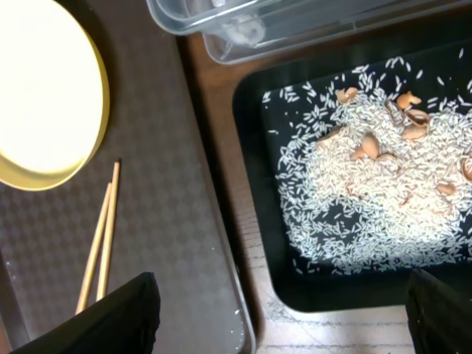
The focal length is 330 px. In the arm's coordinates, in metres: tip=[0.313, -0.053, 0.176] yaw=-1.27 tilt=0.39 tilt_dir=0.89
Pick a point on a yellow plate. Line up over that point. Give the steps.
Yellow plate: pixel (31, 75)
Spot straight below the gripper: (326, 198)
Offset right in the image ≈ -0.293 m
Offset up in the image ≈ 0.114 m
Image right, in the arm's axes = (cos(yaw), sin(yaw)) = (cos(-1.27), sin(-1.27)) = (0.296, -0.955)
Image up, in the arm's axes = (-sin(yaw), cos(yaw)) = (0.955, 0.296)
Move = offset right * image right + offset up * image up = -0.293 * (0.296, -0.955) + 0.114 * (0.955, 0.296) = (0.022, 0.314) m
New position = tip + move = (0.313, -0.053) + (0.022, 0.314) = (0.335, 0.261) m
Distance to move = sqrt(0.022^2 + 0.314^2) = 0.315 m
Lined up to begin with (within 0.02 m)? 0.315 >= 0.02, so no
